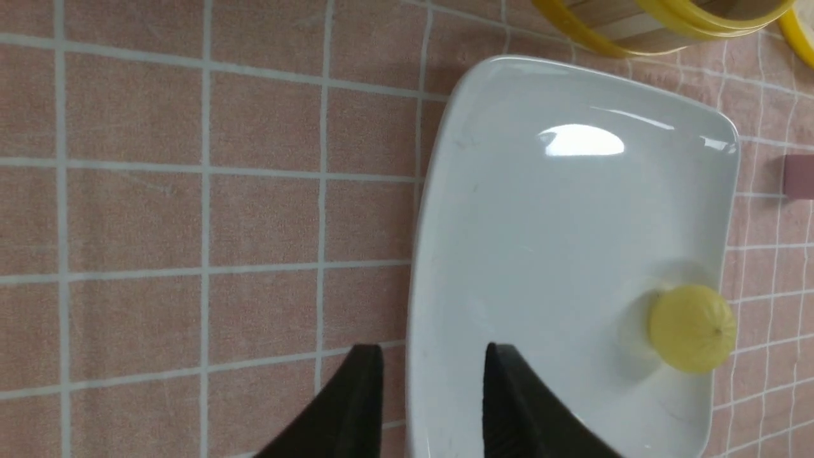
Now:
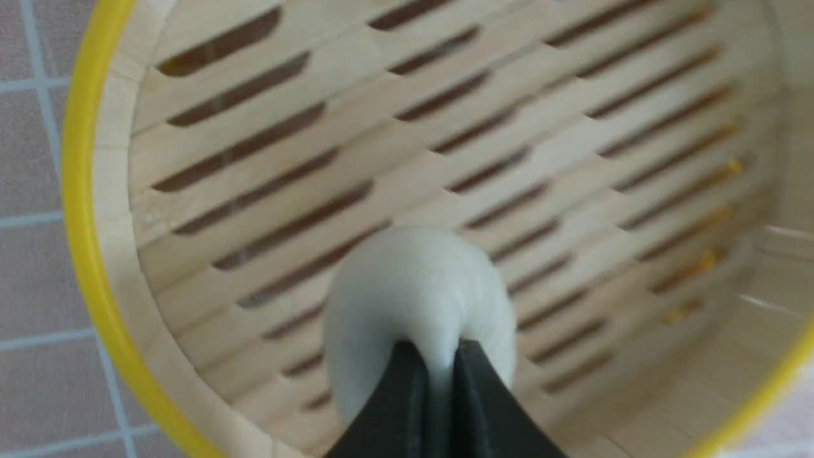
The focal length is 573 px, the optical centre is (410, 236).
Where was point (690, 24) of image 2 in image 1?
out of view
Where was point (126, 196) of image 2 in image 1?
out of view
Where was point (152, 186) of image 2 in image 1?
out of view
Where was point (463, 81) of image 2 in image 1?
out of view
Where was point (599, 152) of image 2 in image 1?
out of view
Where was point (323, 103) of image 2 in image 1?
out of view
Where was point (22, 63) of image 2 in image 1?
out of view
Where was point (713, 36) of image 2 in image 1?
out of view
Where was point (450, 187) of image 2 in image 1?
out of view
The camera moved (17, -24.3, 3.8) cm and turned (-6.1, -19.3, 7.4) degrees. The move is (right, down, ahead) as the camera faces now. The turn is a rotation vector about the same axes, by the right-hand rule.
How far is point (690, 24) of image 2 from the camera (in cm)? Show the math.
Same point in image 1: out of view, so can't triangulate
Estimated depth ≈ 18.2 cm
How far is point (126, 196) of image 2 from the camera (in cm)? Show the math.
Same point in image 1: out of view, so can't triangulate
Estimated depth ≈ 15.7 cm
